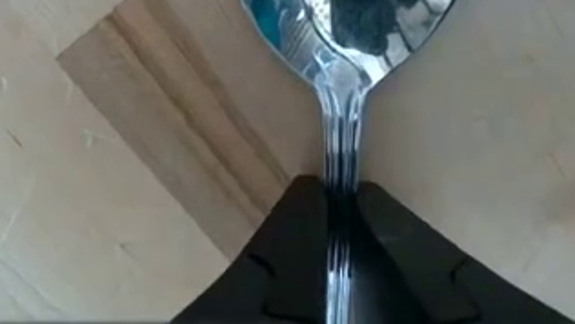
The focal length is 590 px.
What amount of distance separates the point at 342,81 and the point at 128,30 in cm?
3.8

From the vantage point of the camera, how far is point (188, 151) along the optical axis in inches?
4.28

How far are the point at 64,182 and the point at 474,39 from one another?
79mm

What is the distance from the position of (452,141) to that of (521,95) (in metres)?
0.015

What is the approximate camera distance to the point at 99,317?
120 millimetres

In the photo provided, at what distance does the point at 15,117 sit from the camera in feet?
0.346

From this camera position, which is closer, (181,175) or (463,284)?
(463,284)

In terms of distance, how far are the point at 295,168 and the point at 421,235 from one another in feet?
0.113

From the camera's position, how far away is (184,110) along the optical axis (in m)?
0.106

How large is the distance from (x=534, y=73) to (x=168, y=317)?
84 mm

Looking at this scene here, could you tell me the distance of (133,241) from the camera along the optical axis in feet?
0.375

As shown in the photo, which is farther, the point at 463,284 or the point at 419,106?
the point at 419,106

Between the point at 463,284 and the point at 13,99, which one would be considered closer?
the point at 463,284

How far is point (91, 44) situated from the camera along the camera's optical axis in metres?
0.101

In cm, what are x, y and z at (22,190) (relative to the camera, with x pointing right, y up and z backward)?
(-4.9, -0.5, -11.0)

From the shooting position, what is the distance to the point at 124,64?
0.103 metres

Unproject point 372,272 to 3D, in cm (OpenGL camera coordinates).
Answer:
(1.1, -1.5, -8.1)

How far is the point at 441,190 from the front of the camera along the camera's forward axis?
0.113m

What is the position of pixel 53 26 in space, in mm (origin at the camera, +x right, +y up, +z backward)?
(-40, 23, -100)

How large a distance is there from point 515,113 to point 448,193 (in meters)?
0.019

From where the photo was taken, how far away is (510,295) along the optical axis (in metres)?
0.066
